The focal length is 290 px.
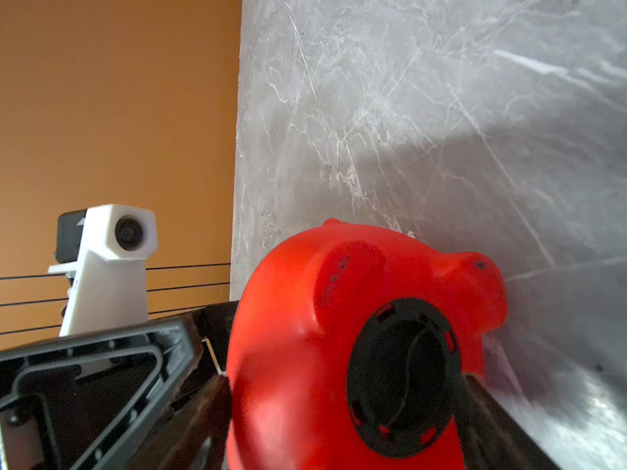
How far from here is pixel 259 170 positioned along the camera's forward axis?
0.393 m

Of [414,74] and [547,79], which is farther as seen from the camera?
[414,74]

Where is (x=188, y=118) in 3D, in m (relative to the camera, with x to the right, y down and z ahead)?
(-0.204, -0.180, 0.503)

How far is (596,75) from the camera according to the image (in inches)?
3.46

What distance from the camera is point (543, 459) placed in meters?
0.059

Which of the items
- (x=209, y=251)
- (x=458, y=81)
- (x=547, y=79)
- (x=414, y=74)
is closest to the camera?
(x=547, y=79)

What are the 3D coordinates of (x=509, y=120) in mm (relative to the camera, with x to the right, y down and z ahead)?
(82, -45, 113)

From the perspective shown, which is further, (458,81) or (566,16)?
(458,81)

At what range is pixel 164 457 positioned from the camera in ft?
0.226

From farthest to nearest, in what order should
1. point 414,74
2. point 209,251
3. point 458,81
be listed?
point 209,251, point 414,74, point 458,81

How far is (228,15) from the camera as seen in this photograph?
50.7 cm

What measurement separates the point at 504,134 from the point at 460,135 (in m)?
0.021

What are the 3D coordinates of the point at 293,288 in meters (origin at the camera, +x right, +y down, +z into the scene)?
(-0.005, 0.014, 0.088)

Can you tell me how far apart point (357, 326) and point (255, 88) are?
39.6 cm

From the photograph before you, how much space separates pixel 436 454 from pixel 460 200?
0.317 ft

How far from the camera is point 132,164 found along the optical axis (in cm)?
48.2

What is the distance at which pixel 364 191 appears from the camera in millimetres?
198

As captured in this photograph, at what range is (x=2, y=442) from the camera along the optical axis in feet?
0.372

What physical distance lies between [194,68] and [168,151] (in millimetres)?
135

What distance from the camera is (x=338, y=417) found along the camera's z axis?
81 mm

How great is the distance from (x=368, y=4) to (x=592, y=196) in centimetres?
17.9

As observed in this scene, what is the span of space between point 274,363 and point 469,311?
69 mm
